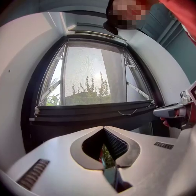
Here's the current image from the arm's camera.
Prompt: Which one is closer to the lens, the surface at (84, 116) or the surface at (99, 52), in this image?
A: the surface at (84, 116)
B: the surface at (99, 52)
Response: A

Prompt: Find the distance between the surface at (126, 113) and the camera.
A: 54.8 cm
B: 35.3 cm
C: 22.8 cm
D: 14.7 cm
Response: C

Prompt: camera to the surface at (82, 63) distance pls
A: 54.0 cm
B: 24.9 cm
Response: A

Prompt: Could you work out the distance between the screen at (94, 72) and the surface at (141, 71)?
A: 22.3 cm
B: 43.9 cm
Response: B

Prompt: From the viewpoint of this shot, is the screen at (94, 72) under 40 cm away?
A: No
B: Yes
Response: A

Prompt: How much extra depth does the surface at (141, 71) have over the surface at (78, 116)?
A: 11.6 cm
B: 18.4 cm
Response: B

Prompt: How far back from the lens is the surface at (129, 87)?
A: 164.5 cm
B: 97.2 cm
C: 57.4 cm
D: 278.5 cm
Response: C

